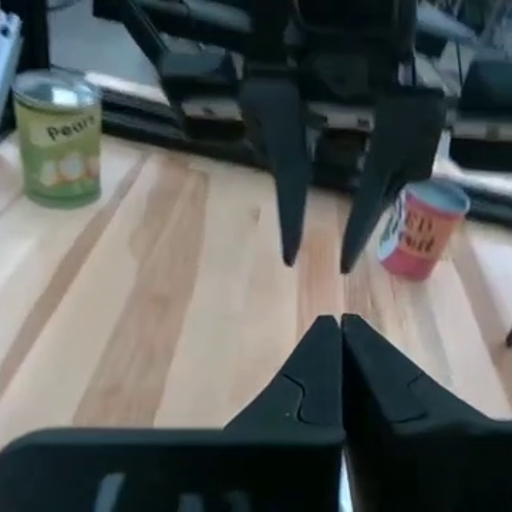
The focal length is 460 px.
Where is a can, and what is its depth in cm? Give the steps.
Pixel: (56, 97)
Edge pixels: (56, 71), (56, 206)
Apparent span = 206 - 71 = 135 px
Actual span ≈ 11.8 cm
Depth = focal length · actual span / apparent span = 460 · 11.8 / 135 = 40.2 cm
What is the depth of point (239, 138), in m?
0.28
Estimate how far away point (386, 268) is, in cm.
47.1
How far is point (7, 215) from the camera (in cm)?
39.9
